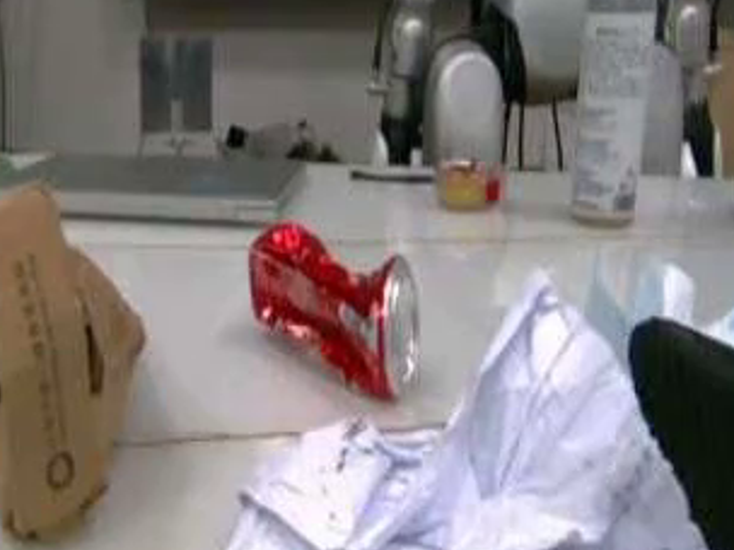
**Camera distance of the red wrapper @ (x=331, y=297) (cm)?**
about 44.0 centimetres

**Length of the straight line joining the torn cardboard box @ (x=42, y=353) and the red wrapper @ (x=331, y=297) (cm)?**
about 19.1 centimetres

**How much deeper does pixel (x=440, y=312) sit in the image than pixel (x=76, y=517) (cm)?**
about 22.3 centimetres

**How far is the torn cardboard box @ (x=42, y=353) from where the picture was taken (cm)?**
about 27.8 centimetres

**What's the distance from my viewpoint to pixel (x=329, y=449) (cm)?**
about 31.3 centimetres

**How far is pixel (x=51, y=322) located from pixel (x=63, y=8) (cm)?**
about 254.4 centimetres

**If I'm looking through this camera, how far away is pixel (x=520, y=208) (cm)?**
about 78.4 centimetres

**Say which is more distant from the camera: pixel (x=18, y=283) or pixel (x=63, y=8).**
pixel (x=63, y=8)

